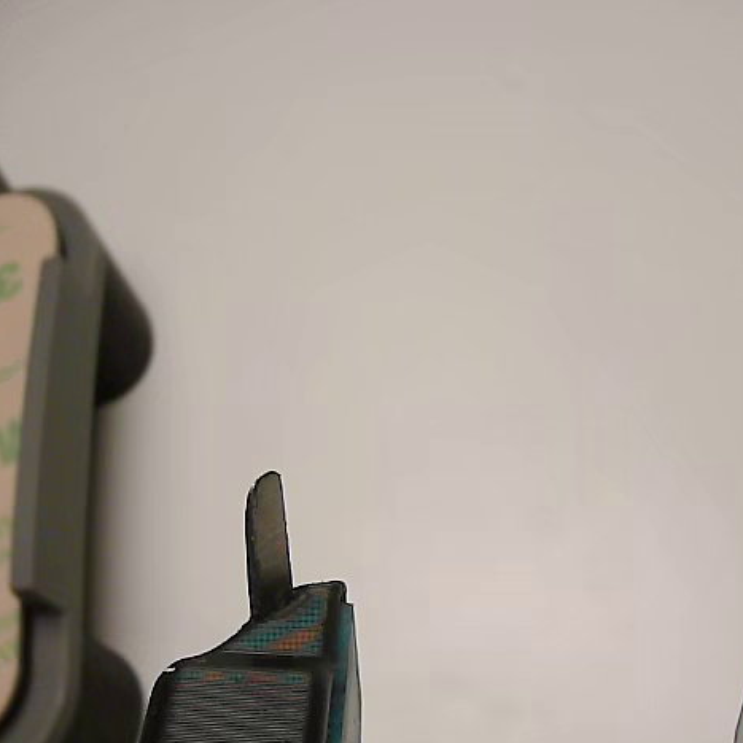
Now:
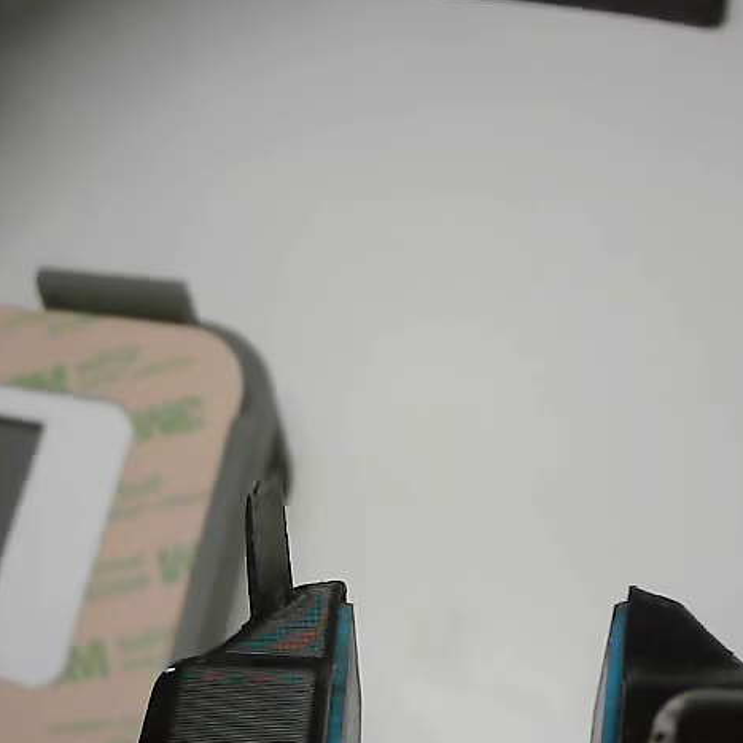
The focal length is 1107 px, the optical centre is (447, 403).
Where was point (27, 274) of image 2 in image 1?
out of view
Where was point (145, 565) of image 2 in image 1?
out of view
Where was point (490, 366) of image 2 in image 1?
[340, 155]
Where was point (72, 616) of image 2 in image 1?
out of view
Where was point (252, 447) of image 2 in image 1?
[70, 292]
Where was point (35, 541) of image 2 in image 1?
out of view
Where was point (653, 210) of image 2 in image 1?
out of view
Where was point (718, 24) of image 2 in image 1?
out of view
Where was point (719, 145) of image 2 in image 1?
out of view
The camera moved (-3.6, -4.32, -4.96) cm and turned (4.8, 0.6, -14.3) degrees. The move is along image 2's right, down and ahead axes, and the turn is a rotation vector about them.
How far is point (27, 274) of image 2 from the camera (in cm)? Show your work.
Match in image 1: out of view, so can't triangulate
Depth ≈ 40.2 cm
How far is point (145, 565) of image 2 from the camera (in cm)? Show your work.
Match in image 1: out of view, so can't triangulate
Depth ≈ 30.4 cm
